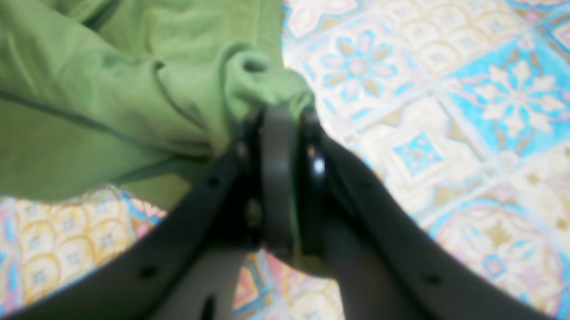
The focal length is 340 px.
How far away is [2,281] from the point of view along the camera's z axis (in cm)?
26.6

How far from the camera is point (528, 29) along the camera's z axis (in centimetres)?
26.9

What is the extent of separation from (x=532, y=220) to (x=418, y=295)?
8.81 inches

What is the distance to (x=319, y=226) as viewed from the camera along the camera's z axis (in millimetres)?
100

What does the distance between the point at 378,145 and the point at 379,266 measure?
0.200 meters

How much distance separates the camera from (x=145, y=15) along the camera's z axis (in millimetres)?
275

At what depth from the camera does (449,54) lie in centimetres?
27.2

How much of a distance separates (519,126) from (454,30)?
0.308 feet

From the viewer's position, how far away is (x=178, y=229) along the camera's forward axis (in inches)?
2.77

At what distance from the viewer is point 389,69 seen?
0.277 meters

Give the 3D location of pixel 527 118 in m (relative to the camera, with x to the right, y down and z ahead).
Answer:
(0.177, -0.030, 0.247)

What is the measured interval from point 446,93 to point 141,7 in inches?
9.99

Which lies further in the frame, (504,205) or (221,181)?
(504,205)

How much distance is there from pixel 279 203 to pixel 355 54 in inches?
8.75

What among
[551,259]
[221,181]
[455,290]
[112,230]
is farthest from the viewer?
[112,230]

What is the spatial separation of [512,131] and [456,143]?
0.041 metres

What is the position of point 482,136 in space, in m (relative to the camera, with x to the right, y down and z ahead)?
(0.144, -0.017, 0.248)

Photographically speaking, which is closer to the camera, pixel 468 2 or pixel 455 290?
pixel 455 290

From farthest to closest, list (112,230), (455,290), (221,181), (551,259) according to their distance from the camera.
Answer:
(112,230), (551,259), (221,181), (455,290)

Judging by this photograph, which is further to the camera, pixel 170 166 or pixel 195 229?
pixel 170 166

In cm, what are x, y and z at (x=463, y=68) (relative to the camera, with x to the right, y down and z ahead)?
(14.1, -7.3, 26.7)

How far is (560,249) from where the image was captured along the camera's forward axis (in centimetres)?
21.7

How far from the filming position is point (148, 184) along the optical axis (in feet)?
0.810
